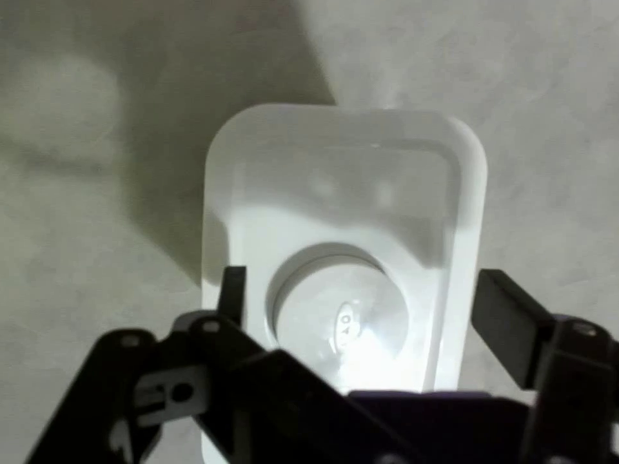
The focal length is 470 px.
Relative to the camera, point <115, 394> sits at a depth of 0.090 m.
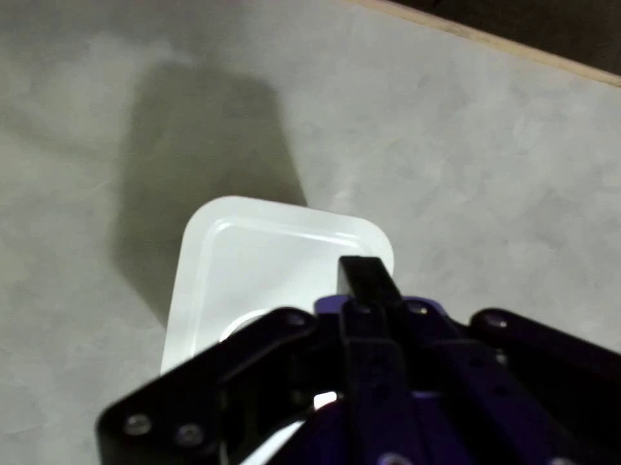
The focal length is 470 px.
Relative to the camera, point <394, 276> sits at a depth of 0.418 m.
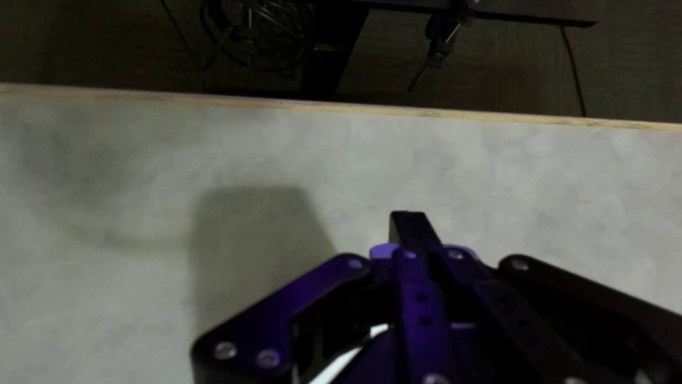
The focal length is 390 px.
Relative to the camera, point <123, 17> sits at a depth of 1.203 m.
